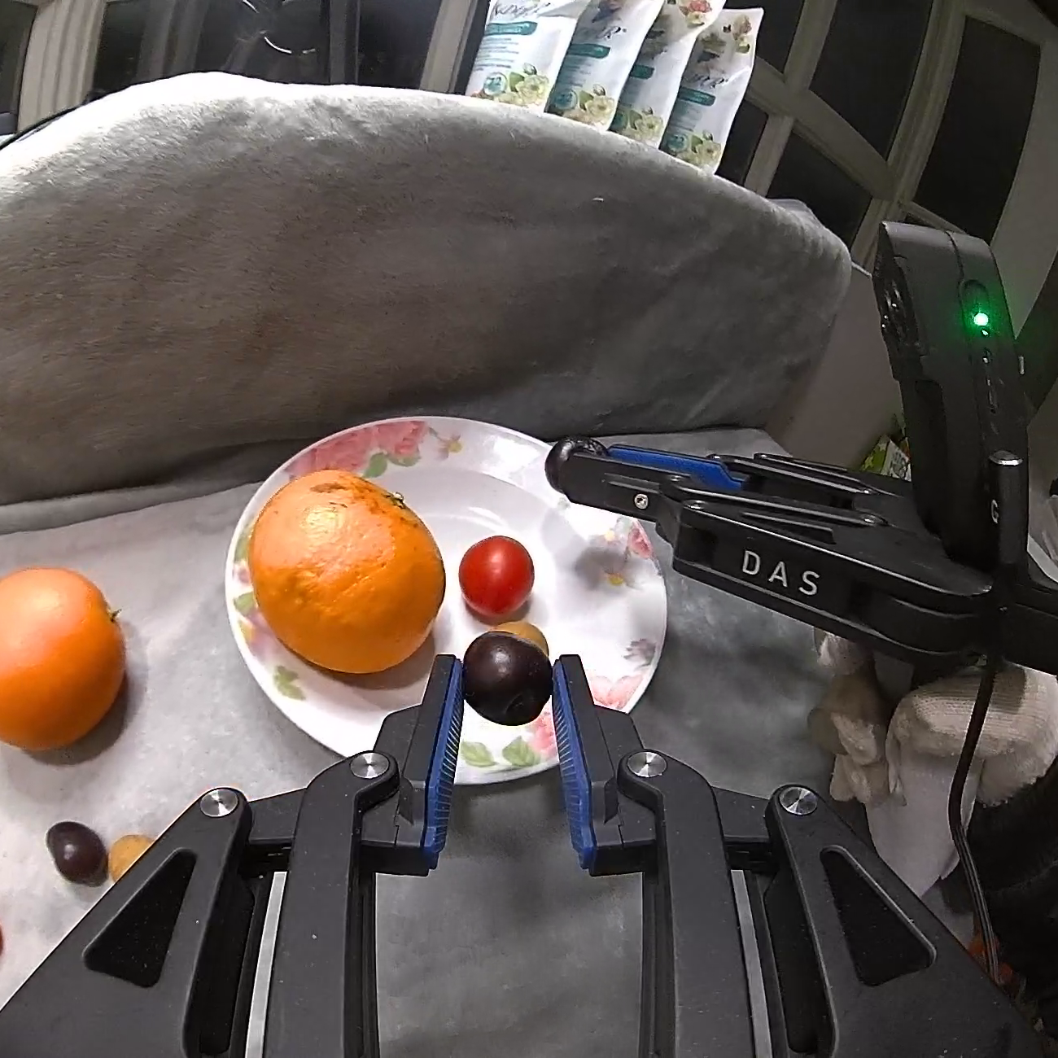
If the large orange located at <347, 570> is to end up where the dark round fruit located at <506, 670> is now, must it go left or right in the camera view? right
Is it false that the cherry tomato located at <497, 574> is closer to the camera than the dark round fruit located at <506, 670>? yes
With the origin at the large orange located at <347, 570> and x increasing to the left in the image, is the dark round fruit located at <506, 670>'s x coordinate positive or negative? negative
